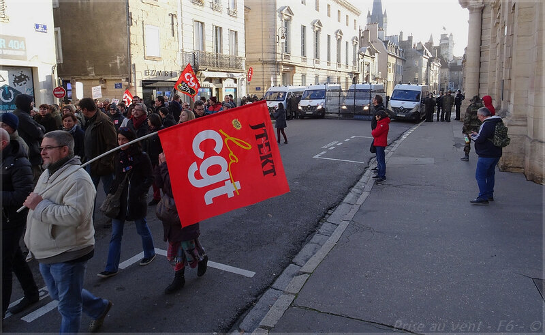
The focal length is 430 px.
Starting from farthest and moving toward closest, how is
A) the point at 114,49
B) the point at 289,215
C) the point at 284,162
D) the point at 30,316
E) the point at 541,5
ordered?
1. the point at 114,49
2. the point at 284,162
3. the point at 541,5
4. the point at 289,215
5. the point at 30,316

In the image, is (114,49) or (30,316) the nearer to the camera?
(30,316)

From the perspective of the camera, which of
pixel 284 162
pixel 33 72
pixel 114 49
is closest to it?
pixel 284 162

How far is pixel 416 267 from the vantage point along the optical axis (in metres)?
5.06

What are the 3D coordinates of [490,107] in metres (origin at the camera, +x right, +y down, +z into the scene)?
(4.78, -1.31, 9.32)

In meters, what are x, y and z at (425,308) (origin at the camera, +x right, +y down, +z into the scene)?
(1.47, 1.35, 4.10)

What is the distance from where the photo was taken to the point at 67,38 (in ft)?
81.4

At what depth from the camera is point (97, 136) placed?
258 inches

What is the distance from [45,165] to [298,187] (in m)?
6.33

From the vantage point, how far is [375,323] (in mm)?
3865

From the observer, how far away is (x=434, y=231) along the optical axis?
20.7ft

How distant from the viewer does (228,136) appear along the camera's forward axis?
4.15 m

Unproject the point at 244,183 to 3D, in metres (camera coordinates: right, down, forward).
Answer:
(-0.28, 0.16, 4.25)

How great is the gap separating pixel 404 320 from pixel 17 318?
12.0 ft

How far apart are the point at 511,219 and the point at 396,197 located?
6.96 ft

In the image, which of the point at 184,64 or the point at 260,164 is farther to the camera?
the point at 184,64

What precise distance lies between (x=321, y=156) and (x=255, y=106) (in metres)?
9.16

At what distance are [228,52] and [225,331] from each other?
3147cm

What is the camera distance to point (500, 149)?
24.9 ft

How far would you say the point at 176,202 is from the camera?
159 inches

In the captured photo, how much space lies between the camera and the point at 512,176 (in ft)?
32.0

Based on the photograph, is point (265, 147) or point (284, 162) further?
point (284, 162)

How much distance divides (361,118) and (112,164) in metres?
22.3
